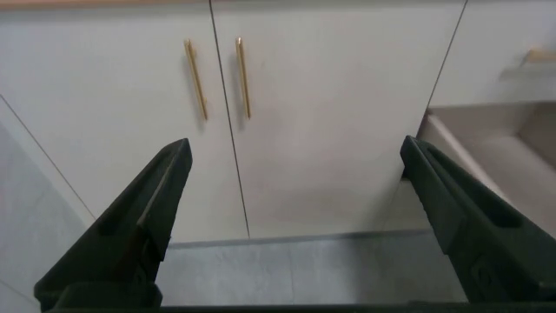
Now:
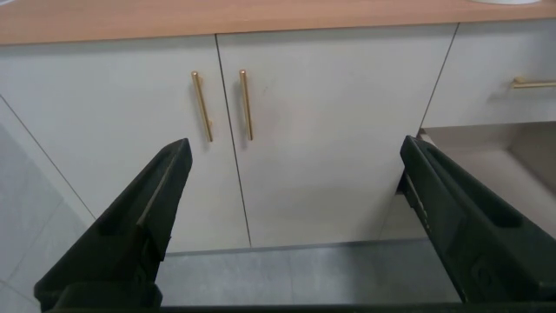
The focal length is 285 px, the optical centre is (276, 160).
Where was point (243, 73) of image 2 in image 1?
[240, 41]
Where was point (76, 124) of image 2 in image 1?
[61, 101]
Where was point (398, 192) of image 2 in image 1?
[404, 182]
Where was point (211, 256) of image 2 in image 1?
[208, 248]
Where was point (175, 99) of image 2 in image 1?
[167, 73]
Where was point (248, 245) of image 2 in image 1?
[247, 237]
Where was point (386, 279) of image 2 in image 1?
[390, 272]
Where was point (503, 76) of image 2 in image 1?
[518, 49]
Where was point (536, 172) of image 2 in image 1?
[549, 157]
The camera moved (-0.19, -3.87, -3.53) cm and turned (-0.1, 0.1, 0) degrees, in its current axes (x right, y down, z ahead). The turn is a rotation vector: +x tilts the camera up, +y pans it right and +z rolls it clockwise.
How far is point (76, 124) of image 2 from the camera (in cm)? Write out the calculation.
Match in image 1: (61, 101)
Lens distortion: small
Corrected for the turn = (61, 101) rotated by (0.1, -0.1, 0) degrees = (60, 100)
Parallax in y = 100 − 124 = -24 px
Pixels from centre = 100 − 160 = -60 px
Depth = (focal length × move down − pixels from centre × move ahead) / parallax = (285 × (-3.87) − (-60) × (-3.53)) / (-24) = (-1102.95 − 211.8) / (-24) = -1314.75 / (-24) = 54.8 cm
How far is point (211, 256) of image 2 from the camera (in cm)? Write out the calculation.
Match in image 1: (208, 248)
Lens distortion: small
Corrected for the turn = (208, 248) rotated by (0.1, -0.1, 0) degrees = (208, 247)
Parallax in y = 247 − 256 = -9 px, too small to triangulate
Depth ≈ 100.7 cm
